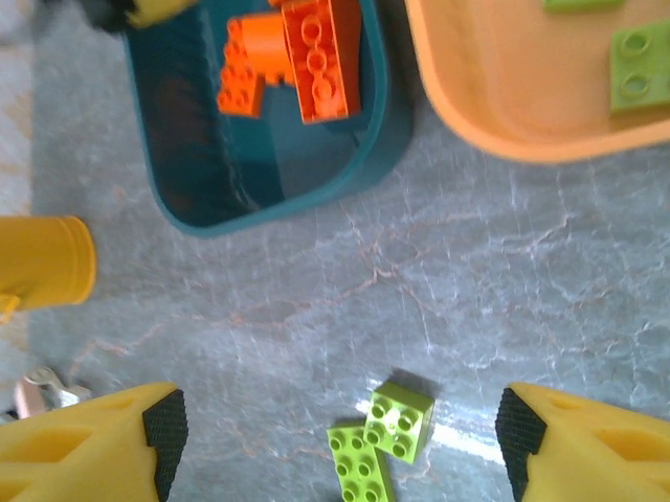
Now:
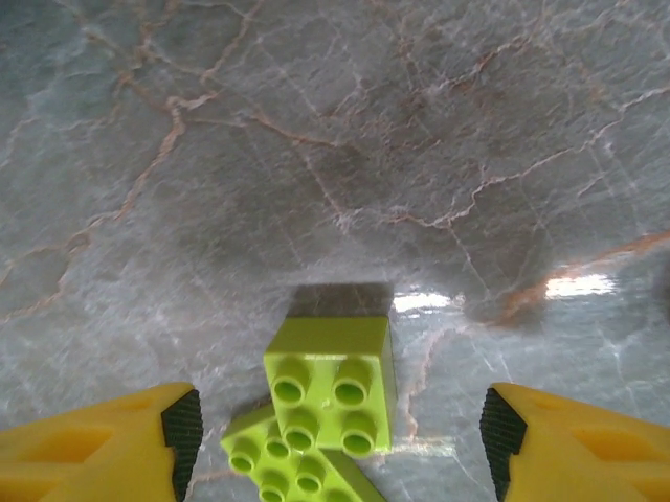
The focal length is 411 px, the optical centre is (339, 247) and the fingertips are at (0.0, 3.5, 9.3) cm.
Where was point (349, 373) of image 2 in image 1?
[407, 415]
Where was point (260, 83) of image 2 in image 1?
[415, 278]
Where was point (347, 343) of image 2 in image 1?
[410, 402]
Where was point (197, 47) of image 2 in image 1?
[395, 254]
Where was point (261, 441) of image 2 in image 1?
[349, 436]
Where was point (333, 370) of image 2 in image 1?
[400, 410]
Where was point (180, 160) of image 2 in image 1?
[368, 292]
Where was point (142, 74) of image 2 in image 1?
[368, 254]
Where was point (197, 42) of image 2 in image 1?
[395, 253]
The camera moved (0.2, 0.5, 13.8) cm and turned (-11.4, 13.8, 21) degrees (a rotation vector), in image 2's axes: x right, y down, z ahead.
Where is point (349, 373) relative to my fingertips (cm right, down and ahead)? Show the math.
Match in image 1: (407, 415)
Lens distortion: small
With the camera's turn undone = (407, 415) rotated by (11.4, -13.8, -21) degrees = (345, 309)
Disparity in y = 309 - 373 = -64 px
Pixels from centre = 309 - 247 = 62 px
Depth = (focal length * move down - pixels from centre * move ahead) / disparity = (411 * 0.5 - 62 * 13.8) / (-64) = (205.5 - 855.6) / (-64) = -650.1 / (-64) = 10.2 cm
Right of the camera = (x - centre x) * depth / focal length = (349 - 339) * 10.2 / 411 = 0.2 cm
Down from the camera = (y - centre y) * depth / focal length = (373 - 247) * 10.2 / 411 = 3.1 cm
Offset = (right, down, depth) - fingertips = (0.2, 3.1, 10.2) - (0.0, 3.5, 9.3) = (0.2, -0.4, 0.9) cm
Between the fingers? maybe
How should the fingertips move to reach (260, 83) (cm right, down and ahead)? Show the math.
Match in image 1: (415, 278)
Lens distortion: small
With the camera's turn undone = (415, 278) rotated by (11.4, -13.8, -21) degrees = (308, 186)
Disparity in y = 186 - 83 = 103 px
Pixels from centre = 186 - 247 = -61 px
Depth = (focal length * move down - pixels from centre * move ahead) / disparity = (411 * 0.5 - (-61) * 13.8) / 103 = (205.5 - (-841.8)) / 103 = 1047.3 / 103 = 10.2 cm
Right of the camera = (x - centre x) * depth / focal length = (260 - 339) * 10.2 / 411 = -2.0 cm
Down from the camera = (y - centre y) * depth / focal length = (83 - 247) * 10.2 / 411 = -4.1 cm
Offset = (right, down, depth) - fingertips = (-2.0, -4.1, 10.2) - (0.0, 3.5, 9.3) = (-2.0, -7.6, 0.9) cm
Between the fingers? no
